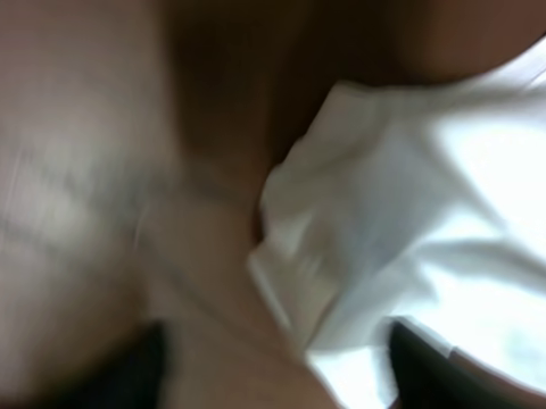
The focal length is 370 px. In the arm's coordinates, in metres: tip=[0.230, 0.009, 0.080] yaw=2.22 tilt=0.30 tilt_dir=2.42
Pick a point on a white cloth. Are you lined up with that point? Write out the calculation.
White cloth: at (451, 197)
Where the gripper would land: (220, 202)
Offset right in the picture ≈ 0.129 m
Offset up in the picture ≈ -0.007 m
Picture right, in the arm's axes = (cos(yaw), sin(yaw)) = (cos(2.22), sin(2.22)) = (-0.605, 0.797)
Picture up, in the arm's axes = (-sin(yaw), cos(yaw)) = (-0.797, -0.605)
Move = offset right * picture right + offset up * picture up = 0.129 * (-0.605, 0.797) + (-0.007) * (-0.797, -0.605) = (-0.072, 0.107) m
New position = tip + move = (0.230, 0.009) + (-0.072, 0.107) = (0.158, 0.116) m
Length of the move = sqrt((-0.072)^2 + 0.107^2) = 0.129 m
Lined up (within 0.02 m)? 0.129 >= 0.02, so no
